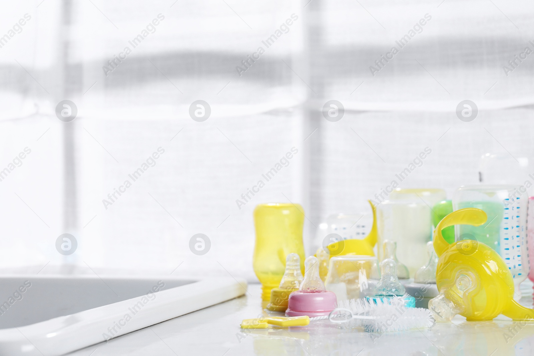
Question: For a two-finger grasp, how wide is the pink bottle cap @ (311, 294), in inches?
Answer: 1.9 in.

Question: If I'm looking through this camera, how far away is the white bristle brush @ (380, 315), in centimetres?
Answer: 71.0 cm.

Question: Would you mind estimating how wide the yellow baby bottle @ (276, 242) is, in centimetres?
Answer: 6.2 cm.

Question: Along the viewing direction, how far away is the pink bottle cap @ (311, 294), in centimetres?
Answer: 77.1 cm.

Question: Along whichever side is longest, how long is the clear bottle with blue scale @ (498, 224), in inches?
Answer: 5.4 in.

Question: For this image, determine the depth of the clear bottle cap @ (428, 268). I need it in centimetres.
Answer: 81.8 cm.

